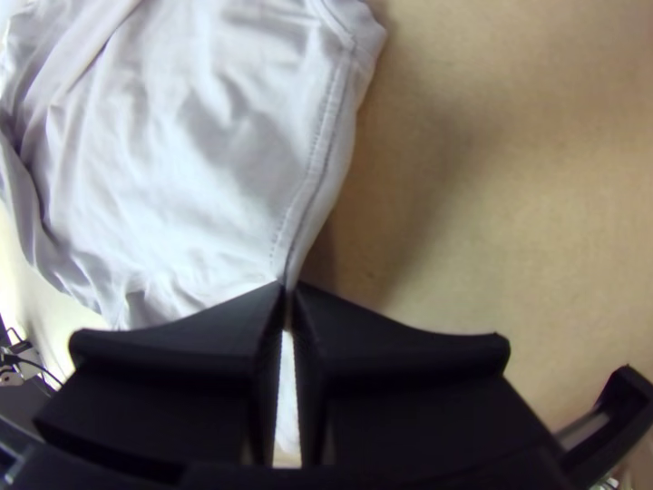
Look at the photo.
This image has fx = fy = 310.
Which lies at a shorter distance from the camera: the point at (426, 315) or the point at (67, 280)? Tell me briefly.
The point at (426, 315) is the nearer one.

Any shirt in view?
Yes.

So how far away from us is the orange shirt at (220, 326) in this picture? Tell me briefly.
This photo doesn't show any orange shirt.

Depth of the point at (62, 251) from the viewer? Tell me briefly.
22.5 cm, roughly.

